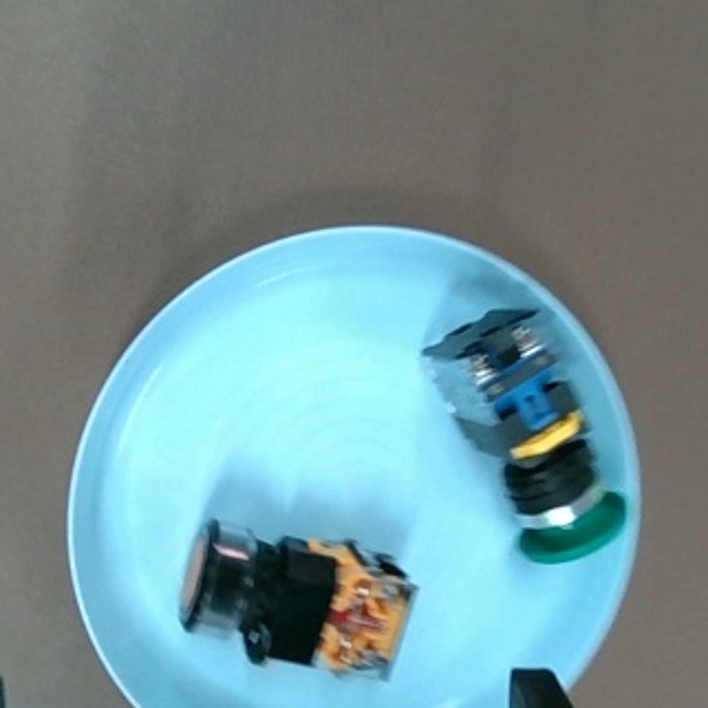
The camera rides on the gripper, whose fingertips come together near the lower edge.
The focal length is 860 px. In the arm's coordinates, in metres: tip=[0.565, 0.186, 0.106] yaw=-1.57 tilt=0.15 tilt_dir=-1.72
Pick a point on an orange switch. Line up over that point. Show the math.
Orange switch: pixel (298, 603)
Spot straight below the gripper: (233, 539)
Gap right in the picture: about 0.018 m
Gap up in the picture: about -0.018 m
Picture right, in the arm's axes = (cos(yaw), sin(yaw)) = (cos(-1.57), sin(-1.57)) = (0.001, -1.000)
Picture up, in the arm's axes = (-sin(yaw), cos(yaw)) = (1.000, 0.001)
Move = gap right * picture right + gap up * picture up = 0.018 * (0.001, -1.000) + (-0.018) * (1.000, 0.001) = (-0.018, -0.018) m
Target = tip + move = (0.565, 0.186) + (-0.018, -0.018) = (0.547, 0.168) m
Length of the move = sqrt((-0.018)^2 + (-0.018)^2) = 0.025 m
Lined up before moving (within 0.02 m)? 0.025 >= 0.02, so no
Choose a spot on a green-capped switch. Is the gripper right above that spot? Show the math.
Green-capped switch: pixel (530, 437)
Spot straight below the gripper: (233, 539)
Gap right in the picture: about 0.090 m
Gap up in the picture: about 0.029 m
Picture right, in the arm's axes = (cos(yaw), sin(yaw)) = (cos(-1.57), sin(-1.57)) = (0.001, -1.000)
Picture up, in the arm's axes = (-sin(yaw), cos(yaw)) = (1.000, 0.001)
Move = gap right * picture right + gap up * picture up = 0.090 * (0.001, -1.000) + 0.029 * (1.000, 0.001) = (0.029, -0.090) m
Target = tip + move = (0.565, 0.186) + (0.029, -0.090) = (0.594, 0.096) m
Length of the move = sqrt(0.029^2 + (-0.090)^2) = 0.095 m
Lined up (within 0.02 m)? 0.095 >= 0.02, so no
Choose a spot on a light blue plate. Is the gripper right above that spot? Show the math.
Light blue plate: pixel (133, 470)
Spot straight below the gripper: (233, 539)
Gap right in the picture: about -0.030 m
Gap up in the picture: about 0.019 m
Picture right, in the arm's axes = (cos(yaw), sin(yaw)) = (cos(-1.57), sin(-1.57)) = (0.001, -1.000)
Picture up, in the arm's axes = (-sin(yaw), cos(yaw)) = (1.000, 0.001)
Move = gap right * picture right + gap up * picture up = -0.030 * (0.001, -1.000) + 0.019 * (1.000, 0.001) = (0.019, 0.030) m
Target = tip + move = (0.565, 0.186) + (0.019, 0.030) = (0.584, 0.216) m
Length of the move = sqrt(0.019^2 + 0.030^2) = 0.036 m
Lined up (within 0.02 m)? 0.036 >= 0.02, so no
